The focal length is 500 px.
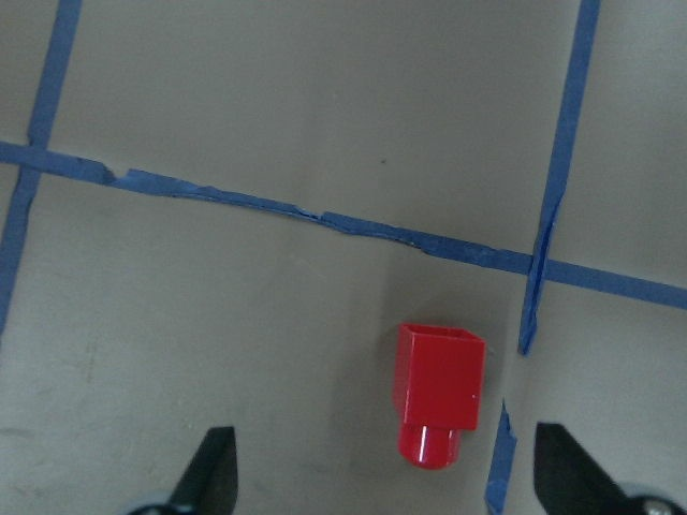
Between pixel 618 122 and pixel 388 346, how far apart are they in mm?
156

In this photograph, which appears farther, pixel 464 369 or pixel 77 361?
pixel 77 361

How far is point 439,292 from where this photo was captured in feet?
0.773

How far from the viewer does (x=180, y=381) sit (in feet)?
0.744

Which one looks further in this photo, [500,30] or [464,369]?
[500,30]

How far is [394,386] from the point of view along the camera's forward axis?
9.01 inches

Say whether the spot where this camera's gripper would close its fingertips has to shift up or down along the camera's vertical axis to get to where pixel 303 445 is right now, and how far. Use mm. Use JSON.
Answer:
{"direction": "down", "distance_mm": 29}

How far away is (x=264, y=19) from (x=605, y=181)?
0.588ft

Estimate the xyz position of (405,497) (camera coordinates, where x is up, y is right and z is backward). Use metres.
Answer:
(-0.112, 0.028, -0.234)

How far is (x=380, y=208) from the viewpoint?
0.234m

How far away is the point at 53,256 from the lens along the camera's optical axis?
0.732 feet

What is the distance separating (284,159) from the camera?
0.231m

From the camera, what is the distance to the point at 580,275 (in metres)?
0.240

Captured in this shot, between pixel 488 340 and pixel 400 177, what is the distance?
0.288 ft

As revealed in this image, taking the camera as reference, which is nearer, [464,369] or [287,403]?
[464,369]

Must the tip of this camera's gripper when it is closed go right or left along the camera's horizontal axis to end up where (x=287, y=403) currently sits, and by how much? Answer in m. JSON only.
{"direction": "left", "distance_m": 0.039}

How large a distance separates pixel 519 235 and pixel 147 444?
0.647 ft

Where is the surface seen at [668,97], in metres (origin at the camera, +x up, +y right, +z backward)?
(0.079, 0.158, -0.244)

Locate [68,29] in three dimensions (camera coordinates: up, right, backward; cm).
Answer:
(10.3, -12.5, -22.3)

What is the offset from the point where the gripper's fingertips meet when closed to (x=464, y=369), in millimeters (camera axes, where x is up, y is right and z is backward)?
(12, 36, -41)

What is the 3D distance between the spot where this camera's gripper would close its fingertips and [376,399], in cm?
7.4

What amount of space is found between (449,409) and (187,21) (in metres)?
0.205

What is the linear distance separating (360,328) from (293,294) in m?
0.035

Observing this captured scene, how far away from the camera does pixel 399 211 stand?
23.4cm

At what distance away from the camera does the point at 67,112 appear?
0.223 metres
